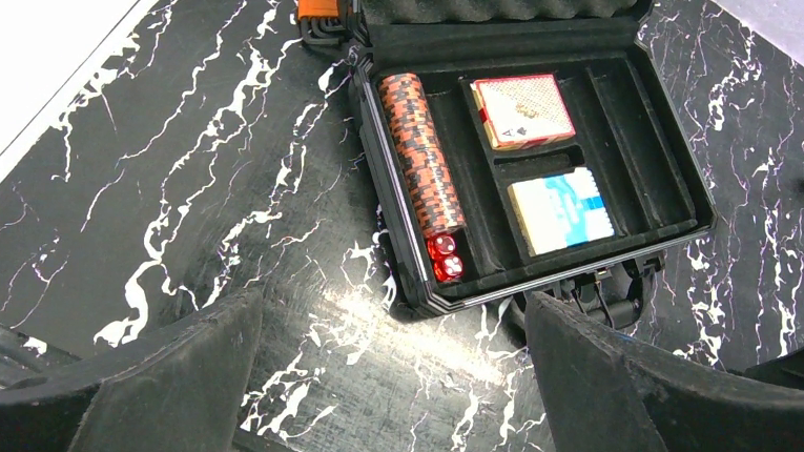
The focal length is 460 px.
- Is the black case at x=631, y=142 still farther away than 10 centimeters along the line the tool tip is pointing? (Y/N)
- Y
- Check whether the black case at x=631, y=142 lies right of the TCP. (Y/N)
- Y
